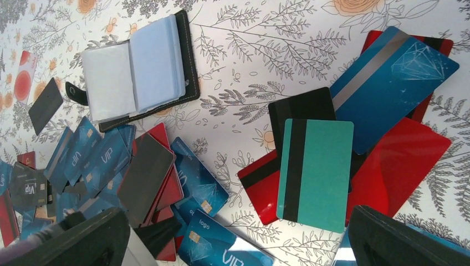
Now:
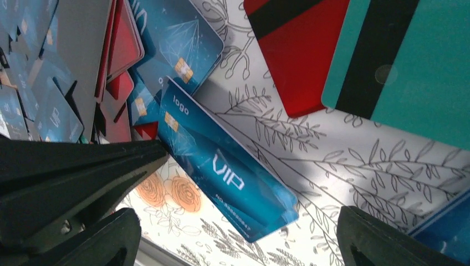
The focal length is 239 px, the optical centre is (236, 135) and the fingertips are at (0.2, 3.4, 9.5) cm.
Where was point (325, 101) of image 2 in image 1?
[278, 215]
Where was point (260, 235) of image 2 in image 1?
out of view
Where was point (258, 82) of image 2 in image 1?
[246, 208]
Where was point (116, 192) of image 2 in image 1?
out of view
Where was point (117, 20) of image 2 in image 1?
[168, 179]
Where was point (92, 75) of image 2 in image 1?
[145, 209]
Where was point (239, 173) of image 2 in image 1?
[240, 257]
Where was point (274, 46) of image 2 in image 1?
[253, 191]
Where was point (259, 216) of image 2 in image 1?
out of view
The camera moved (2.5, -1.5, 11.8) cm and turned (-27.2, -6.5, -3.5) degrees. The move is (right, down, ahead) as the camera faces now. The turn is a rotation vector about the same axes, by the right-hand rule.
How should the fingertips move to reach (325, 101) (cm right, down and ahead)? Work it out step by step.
In image 1: (278, 215)
Lens distortion: small
Without the rotation = (278, 215) rotated by (27.2, 6.5, 3.5) degrees = (303, 102)
Shift in x = 303 − 325 = -22 px
Pixels from centre = 303 − 236 = 67 px
Depth = (focal length × move right − pixels from centre × move ahead) ÷ shift = (239 × 2.5 − 67 × 11.8) ÷ (-22) = (597.5 − 790.6) ÷ (-22) = -193.1 ÷ (-22) = 8.8 cm
Right of the camera = (x − centre x) × depth ÷ focal length = (325 − 236) × 8.8 ÷ 239 = 3.3 cm
Down from the camera = (y − centre y) × depth ÷ focal length = (101 − 135) × 8.8 ÷ 239 = -1.3 cm
Offset = (right, down, depth) − fingertips = (3.3, -1.3, 8.8) − (0.2, 3.4, 9.5) = (3.1, -4.7, -0.7) cm
Between the fingers? no
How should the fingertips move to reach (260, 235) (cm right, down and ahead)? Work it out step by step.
In image 1: out of view, so can't triangulate
Estimated depth ≈ 12.6 cm
Right of the camera = (x − centre x) × depth ÷ focal length = (260 − 236) × 12.6 ÷ 239 = 1.3 cm
Down from the camera = (y − centre y) × depth ÷ focal length = (235 − 135) × 12.6 ÷ 239 = 5.3 cm
Offset = (right, down, depth) − fingertips = (1.3, 5.3, 12.6) − (0.2, 3.4, 9.5) = (1.1, 1.9, 3.1) cm
Between the fingers? no
